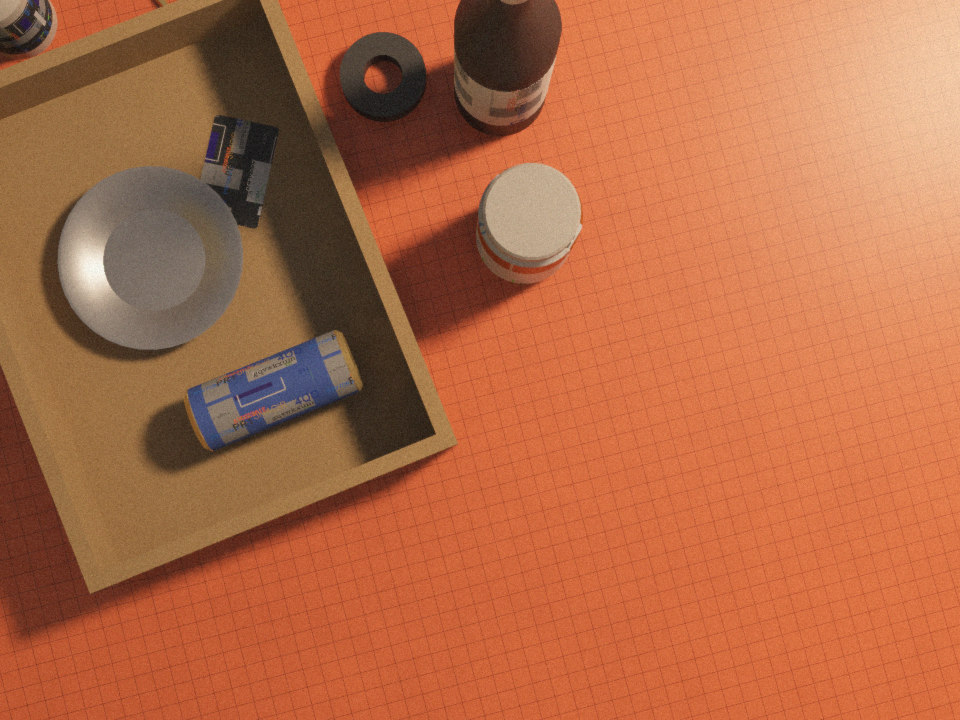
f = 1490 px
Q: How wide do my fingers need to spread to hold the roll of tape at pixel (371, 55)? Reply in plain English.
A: My estimate is 69mm.
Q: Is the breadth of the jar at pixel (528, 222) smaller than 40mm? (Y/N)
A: N.
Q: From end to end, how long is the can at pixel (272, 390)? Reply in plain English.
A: Best guess, 135mm.
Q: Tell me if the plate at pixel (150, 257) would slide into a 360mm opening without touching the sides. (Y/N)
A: Y.
